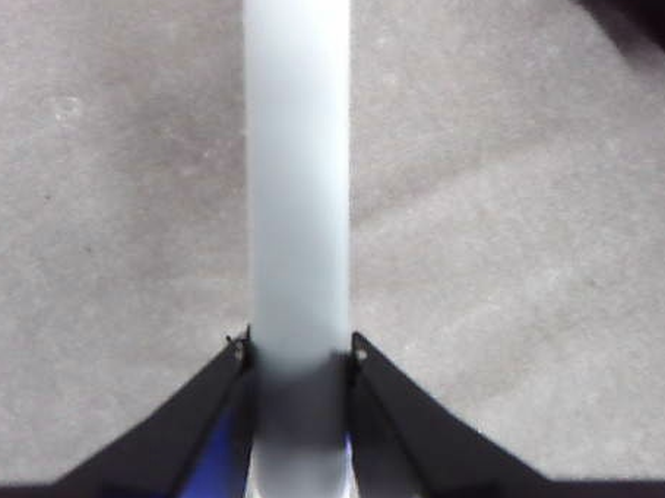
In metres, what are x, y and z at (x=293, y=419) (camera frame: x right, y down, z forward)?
(-0.007, 0.030, 0.119)

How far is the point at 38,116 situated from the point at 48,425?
147 millimetres

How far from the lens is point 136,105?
325 millimetres

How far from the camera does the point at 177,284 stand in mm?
308

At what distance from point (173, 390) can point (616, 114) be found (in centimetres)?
26.3

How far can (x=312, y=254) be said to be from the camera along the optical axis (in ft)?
0.368

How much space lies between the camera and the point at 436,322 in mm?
318

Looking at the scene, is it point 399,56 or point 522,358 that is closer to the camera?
point 522,358

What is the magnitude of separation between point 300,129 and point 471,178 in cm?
24.1

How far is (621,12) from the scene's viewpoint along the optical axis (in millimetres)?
368

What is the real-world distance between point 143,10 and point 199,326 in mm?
167

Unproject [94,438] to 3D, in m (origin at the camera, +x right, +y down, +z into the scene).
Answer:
(-0.104, 0.083, 0.289)

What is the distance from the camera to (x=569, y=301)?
0.328 m

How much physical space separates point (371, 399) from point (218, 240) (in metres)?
0.220

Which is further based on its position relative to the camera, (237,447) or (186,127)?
(186,127)

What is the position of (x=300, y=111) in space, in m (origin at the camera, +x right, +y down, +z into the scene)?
(-0.005, -0.023, 0.108)

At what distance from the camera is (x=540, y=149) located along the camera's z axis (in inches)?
13.56

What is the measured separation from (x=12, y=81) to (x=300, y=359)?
27.6cm

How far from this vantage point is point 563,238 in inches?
13.17

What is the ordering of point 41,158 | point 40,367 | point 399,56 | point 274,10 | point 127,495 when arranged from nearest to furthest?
point 127,495 → point 274,10 → point 40,367 → point 41,158 → point 399,56

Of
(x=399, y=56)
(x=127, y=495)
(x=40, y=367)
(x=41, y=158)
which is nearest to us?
(x=127, y=495)

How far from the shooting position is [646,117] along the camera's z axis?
1.166 ft

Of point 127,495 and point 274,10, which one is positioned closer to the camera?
point 127,495
